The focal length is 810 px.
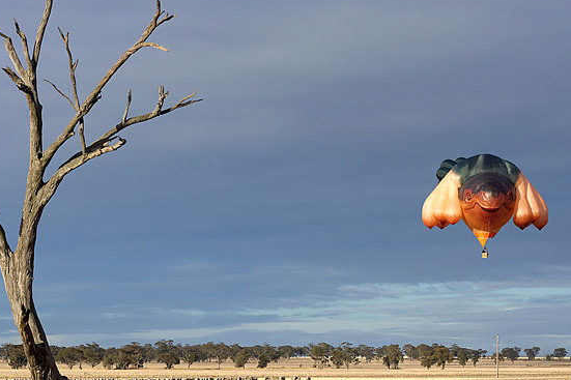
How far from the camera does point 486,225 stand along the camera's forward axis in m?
26.0

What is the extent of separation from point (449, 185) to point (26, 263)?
15.3 m

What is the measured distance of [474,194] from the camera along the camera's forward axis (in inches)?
998

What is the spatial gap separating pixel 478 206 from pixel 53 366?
14056 millimetres

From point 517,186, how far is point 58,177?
15.5 m

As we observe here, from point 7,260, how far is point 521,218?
16.3m

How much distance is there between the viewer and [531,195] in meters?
26.4

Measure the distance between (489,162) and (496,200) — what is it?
1.72 m

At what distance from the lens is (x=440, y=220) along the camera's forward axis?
27.3m

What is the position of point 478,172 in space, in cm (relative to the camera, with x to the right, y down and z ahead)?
(614, -56, 2608)

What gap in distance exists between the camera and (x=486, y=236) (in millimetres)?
26711

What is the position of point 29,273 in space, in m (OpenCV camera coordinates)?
(-5.31, 1.74, 16.63)

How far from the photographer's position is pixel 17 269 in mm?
16604

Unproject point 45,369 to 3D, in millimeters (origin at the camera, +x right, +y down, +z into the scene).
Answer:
(-5085, 3793, 16952)

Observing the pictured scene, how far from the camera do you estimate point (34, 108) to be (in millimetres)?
17232

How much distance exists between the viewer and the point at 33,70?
57.4 ft

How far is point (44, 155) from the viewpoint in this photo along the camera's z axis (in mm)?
17025

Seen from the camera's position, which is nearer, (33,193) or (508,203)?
(33,193)

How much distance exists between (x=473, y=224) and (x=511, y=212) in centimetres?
123
